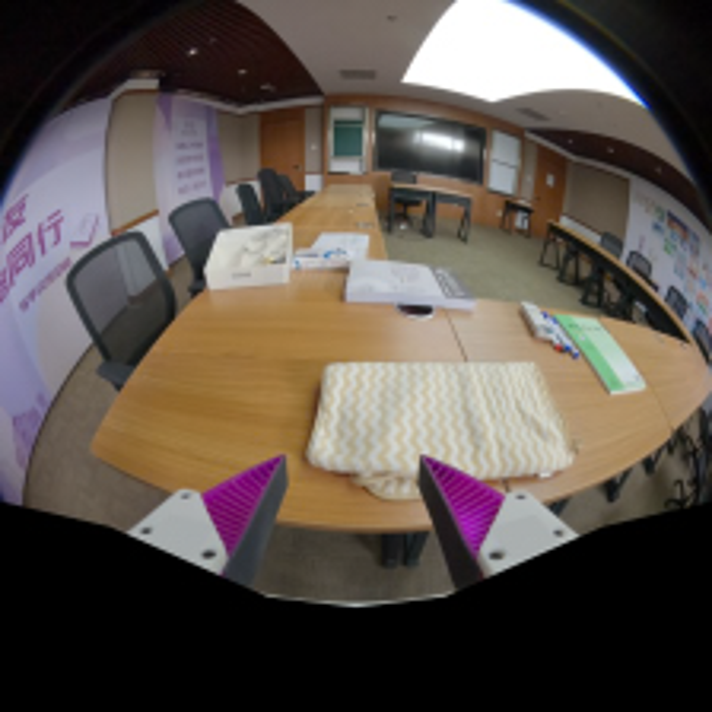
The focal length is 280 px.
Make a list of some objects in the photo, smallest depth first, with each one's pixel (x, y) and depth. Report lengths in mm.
- folded striped towel: [376, 421], 314 mm
- white storage box: [249, 255], 638 mm
- black mesh chair: [195, 224], 1206 mm
- black mesh chair: [249, 201], 1707 mm
- black mesh chair: [274, 201], 2271 mm
- black mesh chair: [287, 185], 2828 mm
- whiteboard: [506, 150], 4013 mm
- wooden door: [281, 131], 4068 mm
- black mesh chair: [405, 205], 4136 mm
- large black screen: [424, 144], 4189 mm
- whiteboard: [503, 179], 4486 mm
- wooden door: [548, 195], 4543 mm

